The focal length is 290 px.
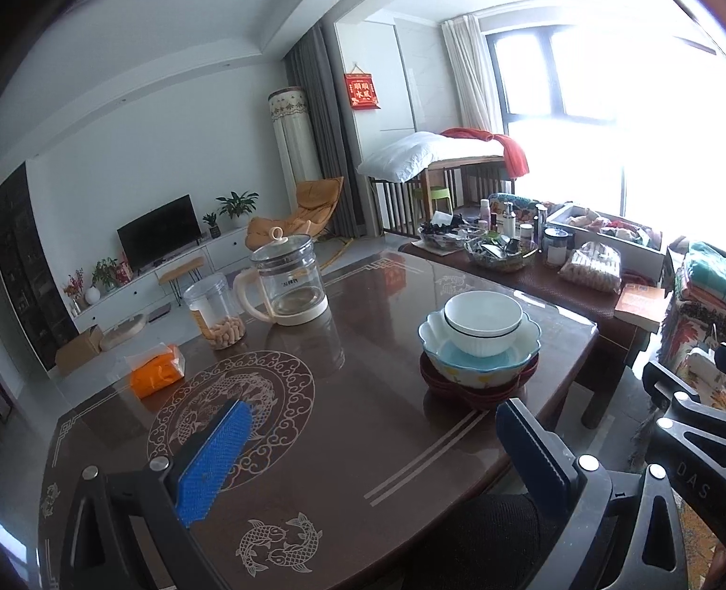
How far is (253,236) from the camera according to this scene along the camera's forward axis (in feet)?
7.47

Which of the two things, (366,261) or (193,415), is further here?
(366,261)

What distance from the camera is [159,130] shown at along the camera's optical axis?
2089mm

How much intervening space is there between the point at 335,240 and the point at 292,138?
1.18 metres

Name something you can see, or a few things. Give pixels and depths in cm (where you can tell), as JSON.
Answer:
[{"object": "scalloped blue-lined bowl", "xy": [477, 363]}, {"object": "glass kettle", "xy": [288, 285]}, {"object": "glossy brown table", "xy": [349, 464], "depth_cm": 33.3}, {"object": "ridged white bowl", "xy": [484, 323]}]

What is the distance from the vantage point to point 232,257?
2769 mm

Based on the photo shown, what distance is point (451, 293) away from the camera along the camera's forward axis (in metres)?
0.66

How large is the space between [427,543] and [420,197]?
7.875 feet

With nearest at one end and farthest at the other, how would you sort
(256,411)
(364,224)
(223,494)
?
1. (223,494)
2. (256,411)
3. (364,224)

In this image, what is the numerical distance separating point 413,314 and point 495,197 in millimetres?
1168

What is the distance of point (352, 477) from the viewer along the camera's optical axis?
31.5 centimetres

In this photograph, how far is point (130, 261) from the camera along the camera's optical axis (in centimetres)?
226.3

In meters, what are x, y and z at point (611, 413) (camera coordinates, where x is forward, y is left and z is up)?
(0.700, -0.907, -0.413)

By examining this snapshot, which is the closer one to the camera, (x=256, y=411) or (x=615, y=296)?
(x=256, y=411)

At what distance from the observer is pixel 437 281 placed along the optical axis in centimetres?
73.5

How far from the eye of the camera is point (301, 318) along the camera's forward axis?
67.0 cm

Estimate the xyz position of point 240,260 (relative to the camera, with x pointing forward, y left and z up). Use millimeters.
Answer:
(2824, 1270, 377)

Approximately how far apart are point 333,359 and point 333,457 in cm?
21.5
